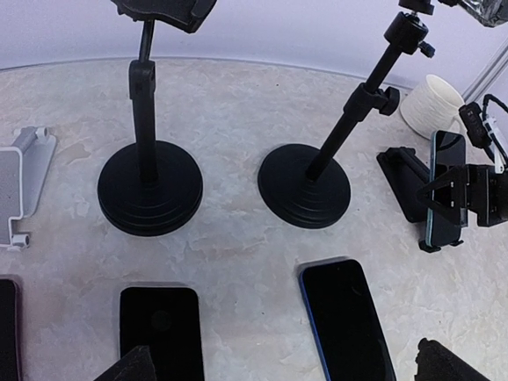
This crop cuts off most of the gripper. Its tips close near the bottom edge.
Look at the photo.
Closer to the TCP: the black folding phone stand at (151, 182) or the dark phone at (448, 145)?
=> The black folding phone stand.
